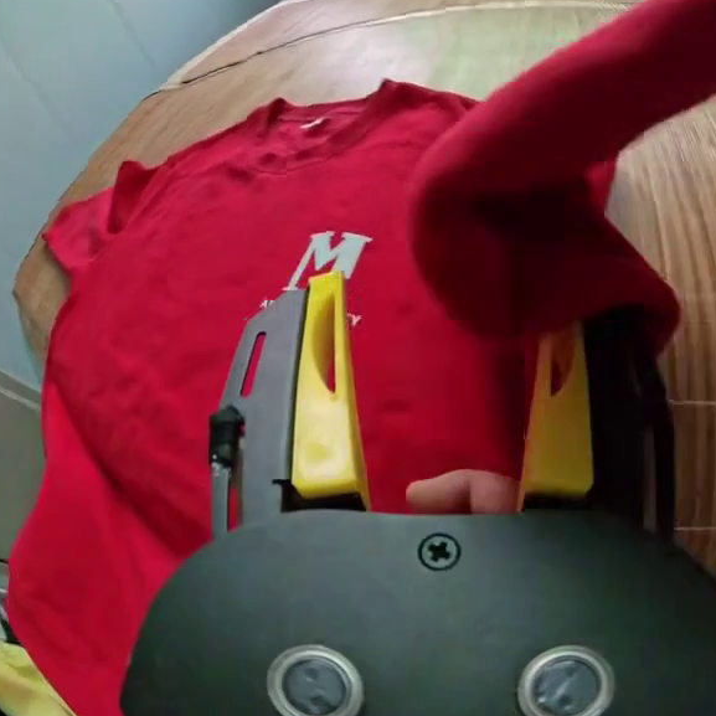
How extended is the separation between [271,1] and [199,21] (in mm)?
560

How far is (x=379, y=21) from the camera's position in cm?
46.0

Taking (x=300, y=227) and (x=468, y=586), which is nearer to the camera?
(x=468, y=586)

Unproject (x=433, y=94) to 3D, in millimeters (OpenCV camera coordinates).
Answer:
(60, -249, 262)

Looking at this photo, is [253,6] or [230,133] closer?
[230,133]

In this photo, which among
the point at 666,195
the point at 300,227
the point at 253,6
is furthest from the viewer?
the point at 253,6

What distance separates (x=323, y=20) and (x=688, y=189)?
0.891 m

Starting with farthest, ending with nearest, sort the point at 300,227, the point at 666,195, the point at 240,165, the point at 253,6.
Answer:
the point at 253,6 > the point at 240,165 > the point at 300,227 > the point at 666,195

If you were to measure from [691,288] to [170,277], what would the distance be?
1.347ft

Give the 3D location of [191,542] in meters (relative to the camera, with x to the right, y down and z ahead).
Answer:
(-0.112, 0.121, 0.204)

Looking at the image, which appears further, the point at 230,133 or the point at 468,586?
the point at 230,133

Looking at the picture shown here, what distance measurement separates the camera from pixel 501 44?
0.970ft

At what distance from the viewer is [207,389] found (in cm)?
23.6

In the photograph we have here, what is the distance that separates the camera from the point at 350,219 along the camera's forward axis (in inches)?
9.68

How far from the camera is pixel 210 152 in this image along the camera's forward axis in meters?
0.408

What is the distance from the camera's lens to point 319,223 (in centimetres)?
25.7

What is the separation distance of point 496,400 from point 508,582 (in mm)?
127

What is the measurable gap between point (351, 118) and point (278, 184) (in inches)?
4.27

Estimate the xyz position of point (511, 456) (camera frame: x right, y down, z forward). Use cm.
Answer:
(6.9, 4.8, 14.9)

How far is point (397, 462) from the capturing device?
17.0 cm

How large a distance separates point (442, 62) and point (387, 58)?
9.7 centimetres

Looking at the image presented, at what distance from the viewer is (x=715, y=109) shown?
14.2cm

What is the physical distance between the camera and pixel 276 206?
11.42 inches
